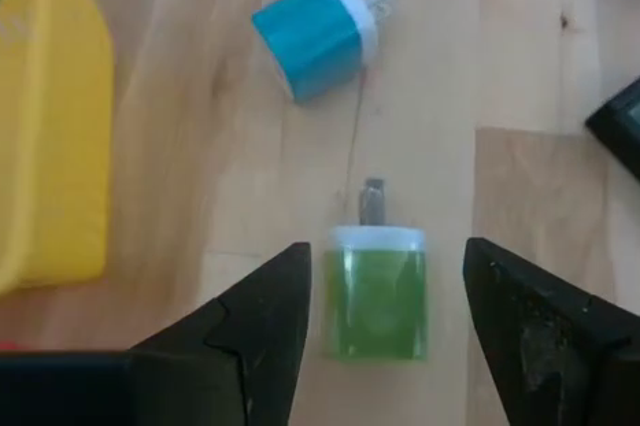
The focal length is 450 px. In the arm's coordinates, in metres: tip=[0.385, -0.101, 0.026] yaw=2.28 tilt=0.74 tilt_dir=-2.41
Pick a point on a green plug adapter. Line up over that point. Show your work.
Green plug adapter: pixel (377, 292)
Going straight down, the gripper lands at: (392, 264)
Gap right in the image ≈ -0.004 m
Gap up in the image ≈ -0.007 m
Image right, in the arm's axes = (cos(yaw), sin(yaw)) = (cos(2.28), sin(2.28)) = (-0.651, 0.759)
Image up, in the arm's axes = (-sin(yaw), cos(yaw)) = (-0.759, -0.651)
Move = gap right * image right + gap up * image up = -0.004 * (-0.651, 0.759) + (-0.007) * (-0.759, -0.651) = (0.008, 0.002) m
New position = tip + move = (0.385, -0.101) + (0.008, 0.002) = (0.393, -0.099) m
Length of the move = sqrt(0.008^2 + 0.002^2) = 0.008 m
Lined up already (within 0.02 m)? 0.008 < 0.02, so yes
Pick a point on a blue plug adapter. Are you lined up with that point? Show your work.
Blue plug adapter: pixel (317, 33)
Going straight down, the gripper lands at: (392, 264)
Gap right in the image ≈ -0.020 m
Gap up in the image ≈ 0.073 m
Image right, in the arm's axes = (cos(yaw), sin(yaw)) = (cos(2.28), sin(2.28)) = (-0.651, 0.759)
Image up, in the arm's axes = (-sin(yaw), cos(yaw)) = (-0.759, -0.651)
Move = gap right * image right + gap up * image up = -0.020 * (-0.651, 0.759) + 0.073 * (-0.759, -0.651) = (-0.042, -0.063) m
New position = tip + move = (0.385, -0.101) + (-0.042, -0.063) = (0.343, -0.164) m
Length of the move = sqrt((-0.042)^2 + (-0.063)^2) = 0.076 m
Lined up (within 0.02 m)? 0.076 >= 0.02, so no
